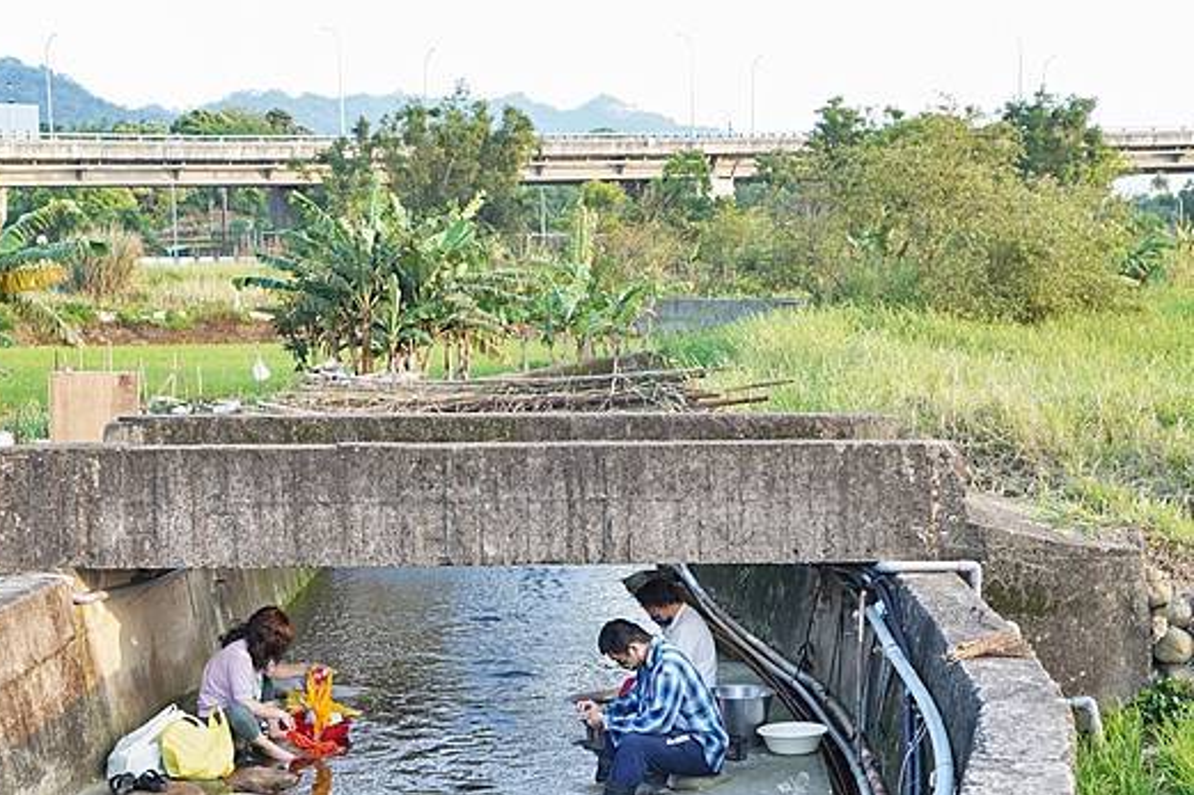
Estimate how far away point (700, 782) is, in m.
11.141
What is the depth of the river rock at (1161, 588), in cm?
1085.2
